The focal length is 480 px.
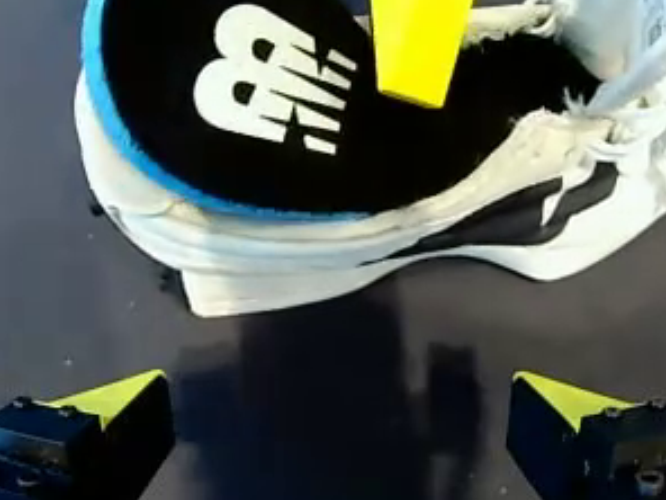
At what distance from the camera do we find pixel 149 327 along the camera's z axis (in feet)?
0.653

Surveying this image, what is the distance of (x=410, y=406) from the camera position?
0.644 feet

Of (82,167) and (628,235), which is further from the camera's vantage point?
(82,167)

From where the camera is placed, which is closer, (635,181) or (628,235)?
(635,181)

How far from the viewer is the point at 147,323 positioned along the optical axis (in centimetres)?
20.0

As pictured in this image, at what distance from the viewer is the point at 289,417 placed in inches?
7.64

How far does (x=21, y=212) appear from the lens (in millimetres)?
207

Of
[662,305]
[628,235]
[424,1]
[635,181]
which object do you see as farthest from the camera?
[662,305]

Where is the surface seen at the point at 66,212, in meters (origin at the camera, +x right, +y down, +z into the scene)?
(-0.131, -0.015, 0.208)

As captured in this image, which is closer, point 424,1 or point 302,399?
point 424,1

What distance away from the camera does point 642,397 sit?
7.80 inches

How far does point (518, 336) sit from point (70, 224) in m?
0.217

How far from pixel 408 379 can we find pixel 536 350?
6.2cm

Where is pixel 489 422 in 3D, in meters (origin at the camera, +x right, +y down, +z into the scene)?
(0.069, 0.078, 0.196)

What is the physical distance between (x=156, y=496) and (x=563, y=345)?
0.651 feet

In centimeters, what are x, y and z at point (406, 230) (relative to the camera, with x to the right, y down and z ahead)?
(1.9, -0.5, 12.1)

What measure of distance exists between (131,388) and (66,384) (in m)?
0.130

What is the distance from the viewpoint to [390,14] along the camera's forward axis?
0.317 ft

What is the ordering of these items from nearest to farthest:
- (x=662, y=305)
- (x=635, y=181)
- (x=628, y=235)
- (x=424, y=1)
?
(x=424, y=1) < (x=635, y=181) < (x=628, y=235) < (x=662, y=305)

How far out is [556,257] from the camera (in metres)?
0.187

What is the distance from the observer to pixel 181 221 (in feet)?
0.379

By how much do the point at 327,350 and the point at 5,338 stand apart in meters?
0.160

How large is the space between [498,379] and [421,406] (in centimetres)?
3.7
